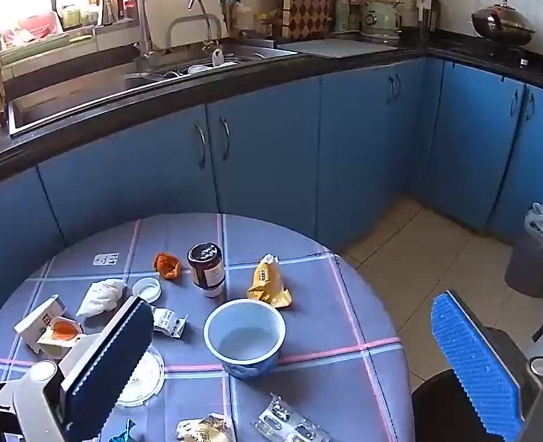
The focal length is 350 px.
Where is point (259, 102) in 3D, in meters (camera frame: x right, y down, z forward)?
(-0.030, -0.279, 0.793)

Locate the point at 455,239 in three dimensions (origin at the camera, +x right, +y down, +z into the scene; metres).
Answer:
(0.832, 0.094, 1.427)

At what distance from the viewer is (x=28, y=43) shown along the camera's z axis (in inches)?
25.59

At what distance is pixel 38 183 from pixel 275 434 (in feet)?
1.787

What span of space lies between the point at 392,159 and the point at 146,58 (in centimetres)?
102.1

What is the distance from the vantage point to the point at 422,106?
138.5 centimetres

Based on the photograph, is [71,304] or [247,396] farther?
[71,304]

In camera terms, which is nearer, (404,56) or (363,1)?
(404,56)

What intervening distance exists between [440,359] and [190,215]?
0.890 metres

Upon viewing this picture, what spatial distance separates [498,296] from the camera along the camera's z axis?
113.5cm

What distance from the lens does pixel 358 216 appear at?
1.375m

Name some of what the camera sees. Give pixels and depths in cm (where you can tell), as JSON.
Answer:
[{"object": "blister pack", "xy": [291, 429], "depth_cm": 30.6}, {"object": "black bin", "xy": [457, 436]}, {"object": "grey bagged bin", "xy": [538, 260], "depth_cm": 100.7}, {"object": "dark jar", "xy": [206, 268], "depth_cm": 42.0}, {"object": "white-and-blue bowl", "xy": [243, 336], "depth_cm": 40.0}]

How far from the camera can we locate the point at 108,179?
0.620 metres

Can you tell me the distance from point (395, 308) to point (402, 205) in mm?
662

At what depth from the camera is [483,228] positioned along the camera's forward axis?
1387mm

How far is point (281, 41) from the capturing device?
1199 millimetres

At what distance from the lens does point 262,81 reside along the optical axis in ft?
2.535

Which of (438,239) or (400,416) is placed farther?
(438,239)
